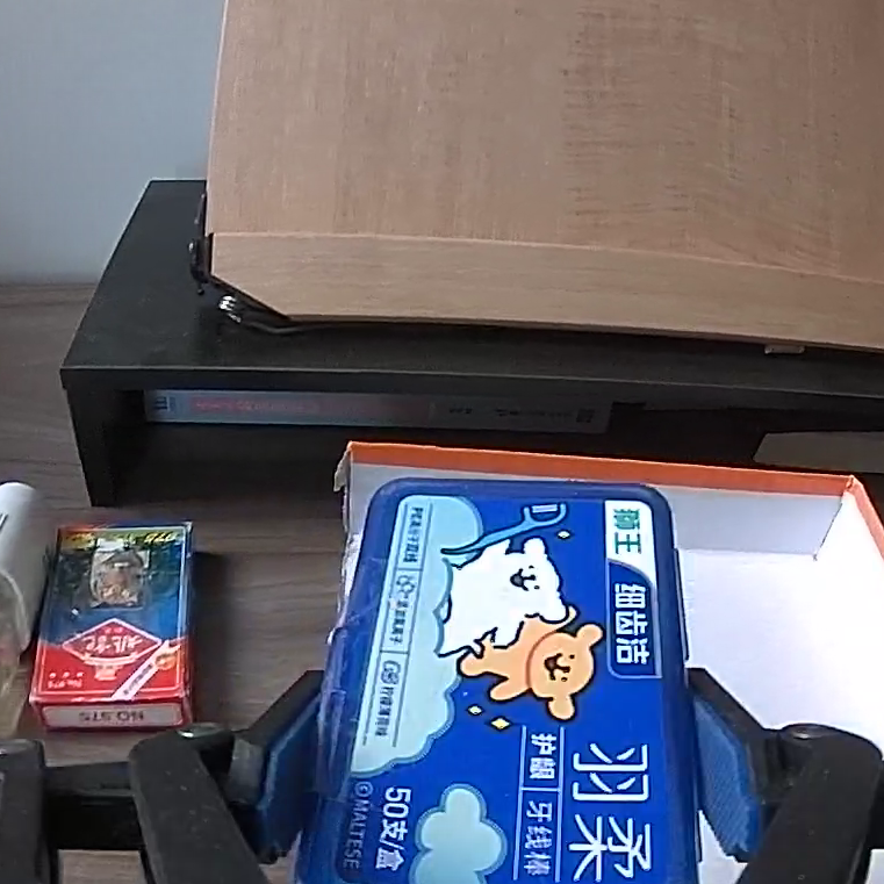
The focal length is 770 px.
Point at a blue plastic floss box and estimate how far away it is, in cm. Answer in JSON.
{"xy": [511, 709], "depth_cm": 10.7}
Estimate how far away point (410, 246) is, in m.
0.290
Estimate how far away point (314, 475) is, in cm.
33.8
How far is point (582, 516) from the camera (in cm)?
13.3
